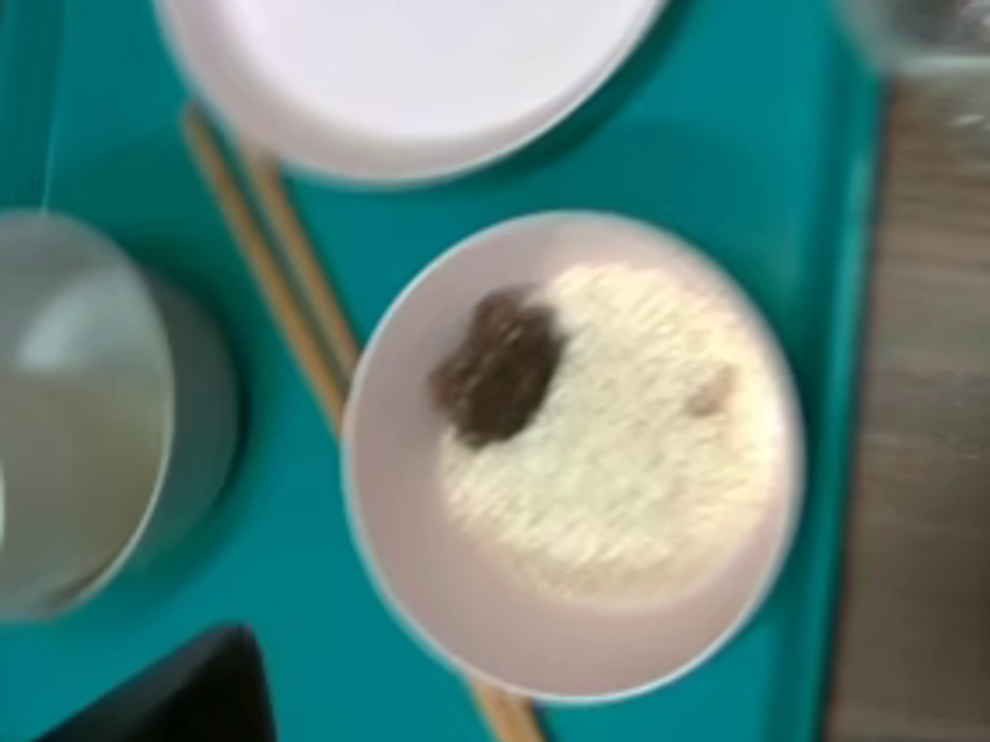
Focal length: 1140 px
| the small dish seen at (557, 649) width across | 0.121 m |
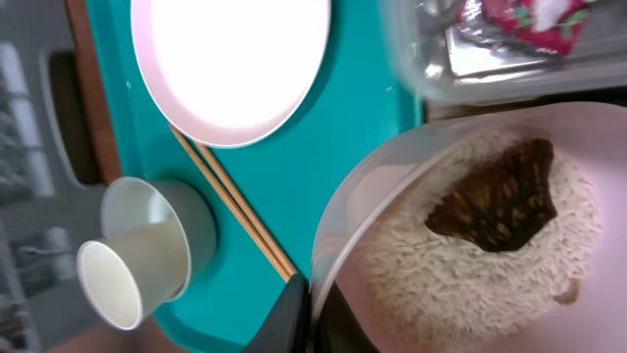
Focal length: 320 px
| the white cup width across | 0.091 m |
